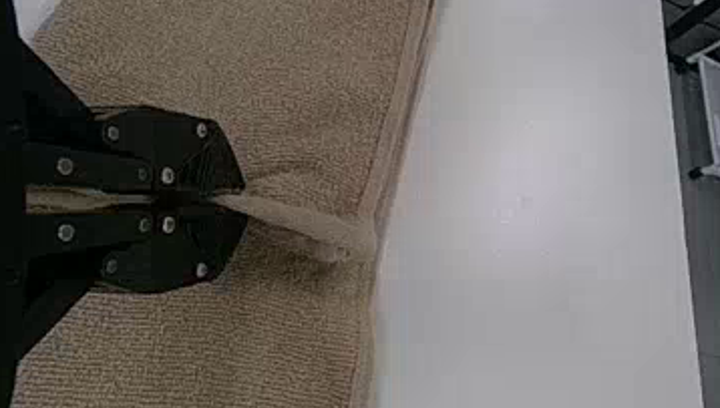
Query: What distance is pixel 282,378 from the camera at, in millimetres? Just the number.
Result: 193
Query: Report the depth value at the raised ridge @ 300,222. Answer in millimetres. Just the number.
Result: 196
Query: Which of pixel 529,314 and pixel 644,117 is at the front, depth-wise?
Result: pixel 529,314
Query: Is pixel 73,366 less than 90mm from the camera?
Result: No
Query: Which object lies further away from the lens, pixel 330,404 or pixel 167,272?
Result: pixel 330,404
